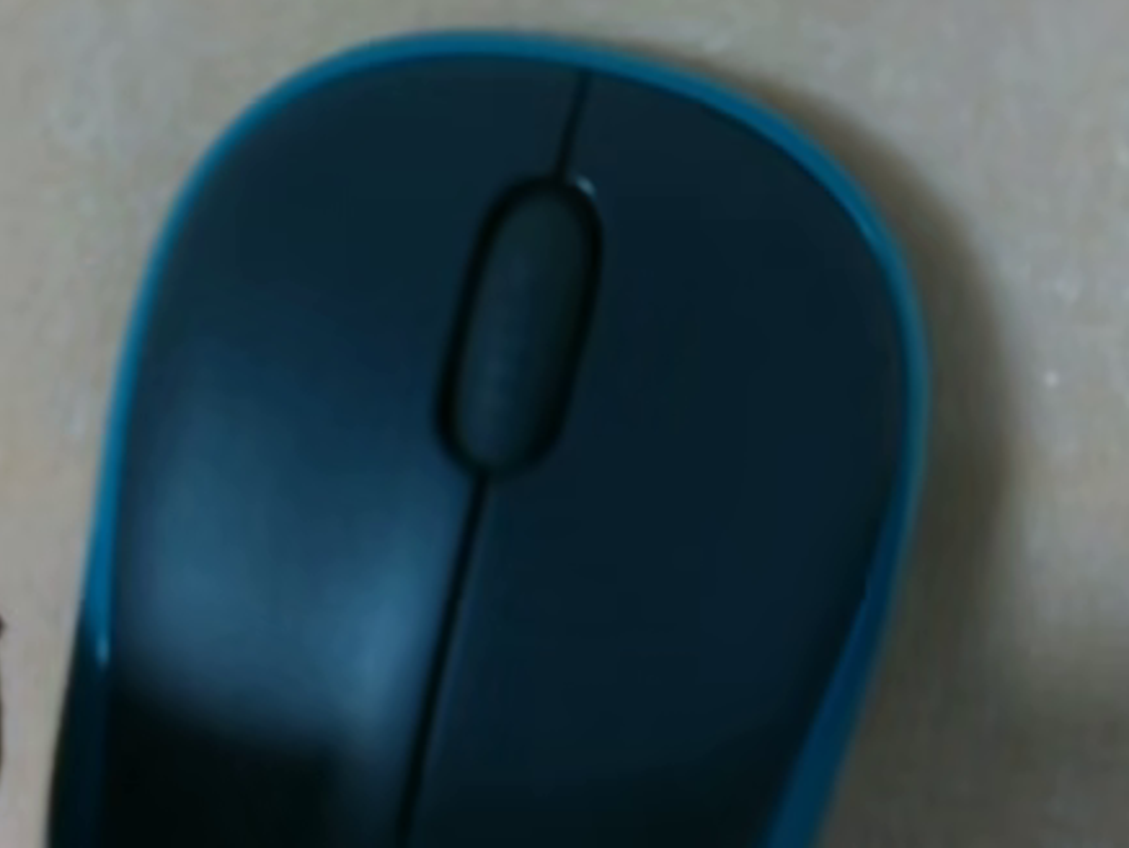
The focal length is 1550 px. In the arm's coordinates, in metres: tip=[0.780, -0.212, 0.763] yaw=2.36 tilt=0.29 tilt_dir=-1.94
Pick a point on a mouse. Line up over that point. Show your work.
Mouse: pixel (515, 440)
Where the gripper would land: (589, 637)
Gap right in the image ≈ -0.004 m
Gap up in the image ≈ 0.017 m
Image right, in the arm's axes = (cos(yaw), sin(yaw)) = (cos(2.36), sin(2.36)) = (-0.710, 0.704)
Image up, in the arm's axes = (-sin(yaw), cos(yaw)) = (-0.704, -0.710)
Move = gap right × image right + gap up × image up = -0.004 × (-0.710, 0.704) + 0.017 × (-0.704, -0.710) = (-0.009, -0.015) m
Target = tip + move = (0.780, -0.212) + (-0.009, -0.015) = (0.771, -0.227) m
Distance to move = √((-0.009)² + (-0.015)²) = 0.017 m
Lined up before moving (within 0.02 m)? 0.017 < 0.02, so yes
